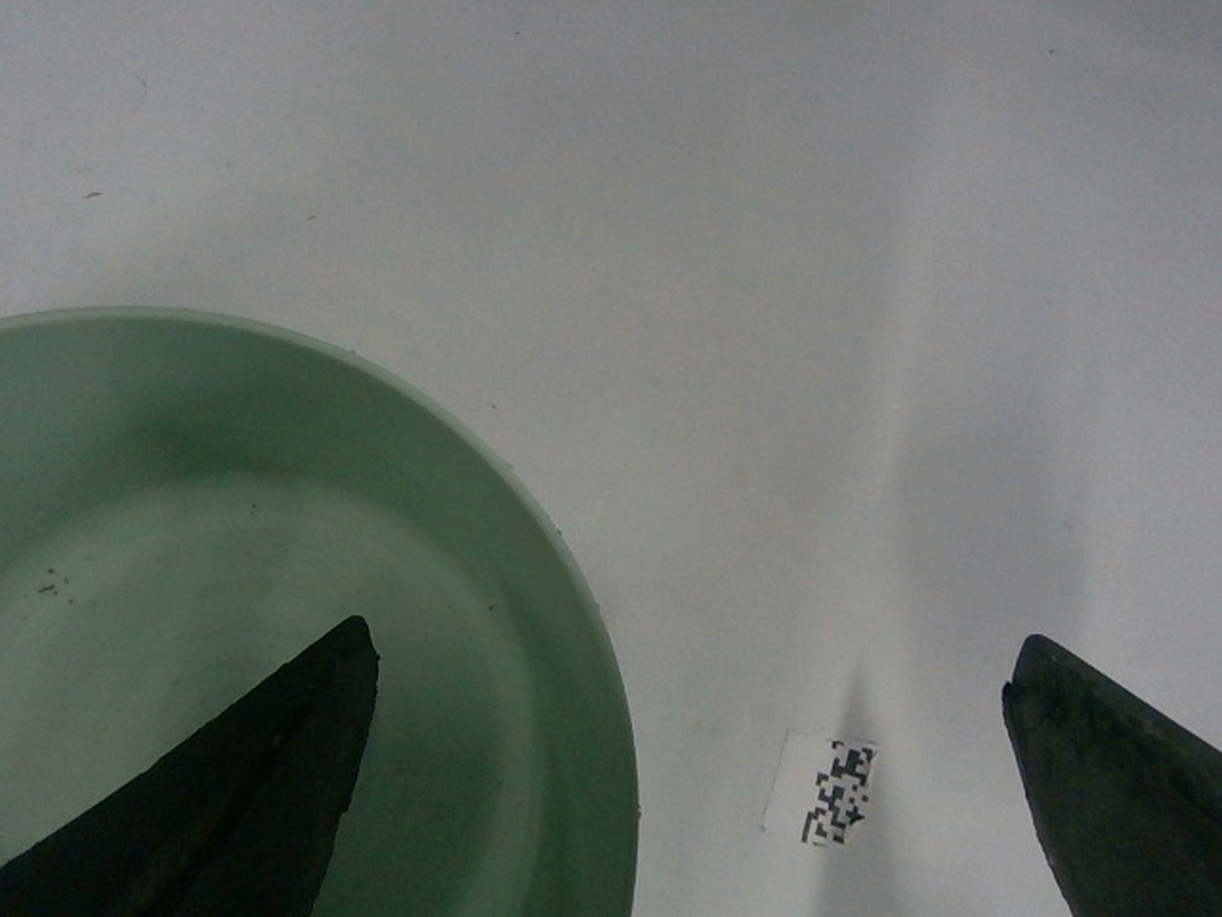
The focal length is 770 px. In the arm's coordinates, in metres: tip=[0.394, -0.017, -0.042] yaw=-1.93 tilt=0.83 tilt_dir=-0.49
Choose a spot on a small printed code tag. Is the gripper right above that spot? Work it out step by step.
Small printed code tag: pixel (835, 789)
Spot straight below the gripper: (650, 661)
Error right in the image ≈ 0.033 m
Error up in the image ≈ -0.021 m
Image right, in the arm's axes = (cos(yaw), sin(yaw)) = (cos(-1.93), sin(-1.93)) = (-0.352, -0.936)
Image up, in the arm's axes = (-sin(yaw), cos(yaw)) = (0.936, -0.352)
Move = error right × image right + error up × image up = 0.033 × (-0.352, -0.936) + (-0.021) × (0.936, -0.352) = (-0.031, -0.023) m
Target = tip + move = (0.394, -0.017) + (-0.031, -0.023) = (0.363, -0.040) m
Length of the move = √((-0.031)² + (-0.023)²) = 0.039 m
Lined up (within 0.02 m)? 0.039 ≥ 0.02, so no
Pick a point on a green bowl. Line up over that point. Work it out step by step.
Green bowl: pixel (209, 612)
Spot straight below the gripper: (650, 661)
Error right in the image ≈ -0.074 m
Error up in the image ≈ 0.006 m
Image right, in the arm's axes = (cos(yaw), sin(yaw)) = (cos(-1.93), sin(-1.93)) = (-0.352, -0.936)
Image up, in the arm's axes = (-sin(yaw), cos(yaw)) = (0.936, -0.352)
Move = error right × image right + error up × image up = -0.074 × (-0.352, -0.936) + 0.006 × (0.936, -0.352) = (0.032, 0.067) m
Target = tip + move = (0.394, -0.017) + (0.032, 0.067) = (0.426, 0.050) m
Length of the move = √(0.032² + 0.067²) = 0.074 m
Lined up before moving (within 0.02 m)? 0.074 ≥ 0.02, so no
